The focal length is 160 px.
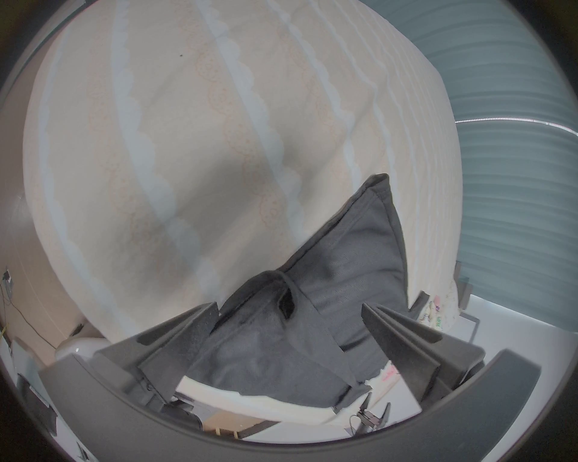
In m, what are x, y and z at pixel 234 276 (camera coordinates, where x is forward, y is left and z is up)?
(0.104, 0.038, -0.032)

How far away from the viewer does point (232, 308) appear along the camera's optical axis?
0.103 meters

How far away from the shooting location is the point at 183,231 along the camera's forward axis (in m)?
0.084

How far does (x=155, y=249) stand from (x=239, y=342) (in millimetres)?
93

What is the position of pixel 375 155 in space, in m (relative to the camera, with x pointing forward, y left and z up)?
(0.151, -0.098, 0.084)

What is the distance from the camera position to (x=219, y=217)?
9.3 cm

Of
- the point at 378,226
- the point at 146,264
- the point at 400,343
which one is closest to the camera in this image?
the point at 400,343

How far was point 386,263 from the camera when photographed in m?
0.189

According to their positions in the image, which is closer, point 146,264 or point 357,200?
point 146,264

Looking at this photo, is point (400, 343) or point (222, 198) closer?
point (400, 343)

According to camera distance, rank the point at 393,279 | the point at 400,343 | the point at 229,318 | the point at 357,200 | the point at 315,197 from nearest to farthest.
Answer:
the point at 400,343
the point at 229,318
the point at 315,197
the point at 357,200
the point at 393,279

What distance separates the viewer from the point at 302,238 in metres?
0.125

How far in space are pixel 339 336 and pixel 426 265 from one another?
34.7cm

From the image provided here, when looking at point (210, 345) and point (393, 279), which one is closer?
point (210, 345)

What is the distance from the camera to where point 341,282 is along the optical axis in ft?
0.487

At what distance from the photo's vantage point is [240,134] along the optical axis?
88mm

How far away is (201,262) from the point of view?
9.2cm

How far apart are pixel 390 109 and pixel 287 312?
27.8cm

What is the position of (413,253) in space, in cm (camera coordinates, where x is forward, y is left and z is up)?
(25.5, -24.5, -4.4)

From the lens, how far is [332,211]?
135mm

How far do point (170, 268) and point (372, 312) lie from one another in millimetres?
127

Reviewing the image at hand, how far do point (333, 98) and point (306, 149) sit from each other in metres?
0.065
